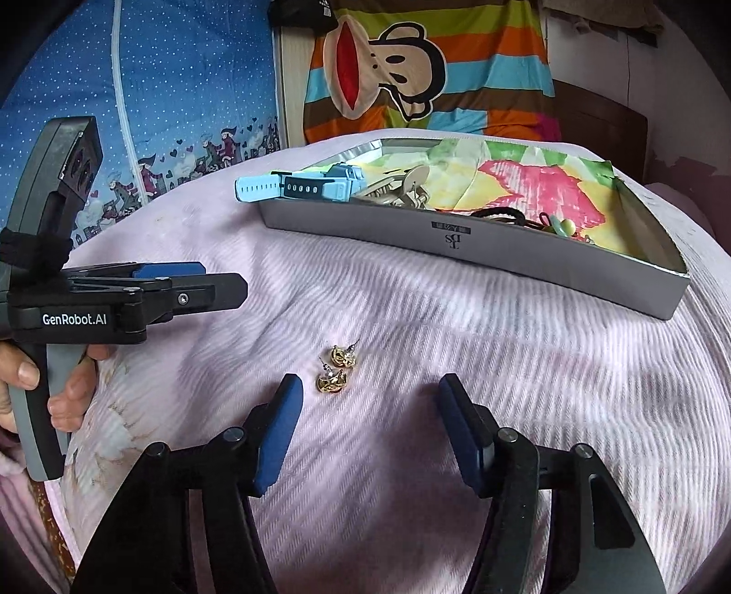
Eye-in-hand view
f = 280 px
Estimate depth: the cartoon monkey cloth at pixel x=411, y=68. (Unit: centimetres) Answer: 105.0
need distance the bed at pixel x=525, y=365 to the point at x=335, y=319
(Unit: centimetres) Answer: 10.1
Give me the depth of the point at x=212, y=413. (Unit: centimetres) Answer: 10.5
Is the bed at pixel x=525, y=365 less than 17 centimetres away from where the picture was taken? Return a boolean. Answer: True
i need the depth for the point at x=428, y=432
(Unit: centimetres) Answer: 10.2
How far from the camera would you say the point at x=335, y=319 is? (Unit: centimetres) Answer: 15.5
